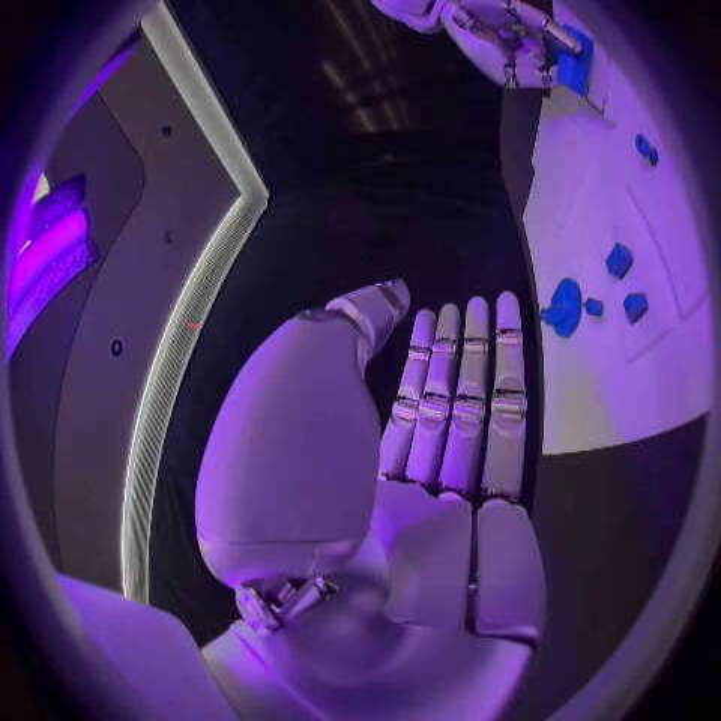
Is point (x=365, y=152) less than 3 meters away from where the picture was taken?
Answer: yes
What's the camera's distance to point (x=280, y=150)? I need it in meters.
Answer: Maybe 1.225 meters.
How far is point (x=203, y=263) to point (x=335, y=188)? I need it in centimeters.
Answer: It comes to 105.6 centimeters.
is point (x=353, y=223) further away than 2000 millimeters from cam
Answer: no
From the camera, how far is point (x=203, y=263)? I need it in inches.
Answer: The camera is 45.2 inches from point (x=203, y=263).
